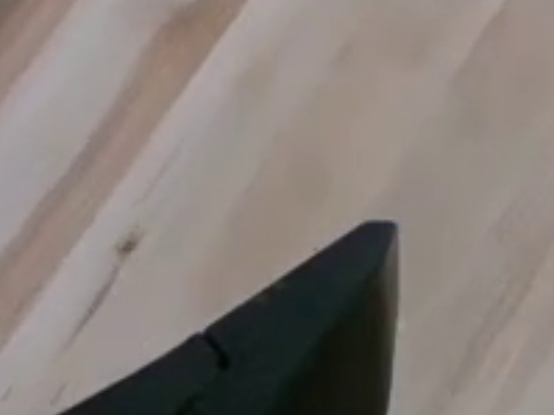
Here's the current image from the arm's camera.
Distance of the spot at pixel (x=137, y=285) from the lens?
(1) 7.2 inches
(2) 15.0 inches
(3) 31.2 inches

2

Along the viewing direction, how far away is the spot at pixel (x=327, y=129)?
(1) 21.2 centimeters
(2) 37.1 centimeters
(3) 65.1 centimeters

2

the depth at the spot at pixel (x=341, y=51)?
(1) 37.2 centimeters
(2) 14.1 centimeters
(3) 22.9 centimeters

1

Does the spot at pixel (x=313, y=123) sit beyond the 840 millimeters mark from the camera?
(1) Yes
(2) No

2

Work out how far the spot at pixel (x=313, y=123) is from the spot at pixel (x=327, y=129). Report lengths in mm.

6 millimeters

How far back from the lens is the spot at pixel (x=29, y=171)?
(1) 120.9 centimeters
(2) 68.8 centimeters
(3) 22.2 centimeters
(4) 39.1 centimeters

4

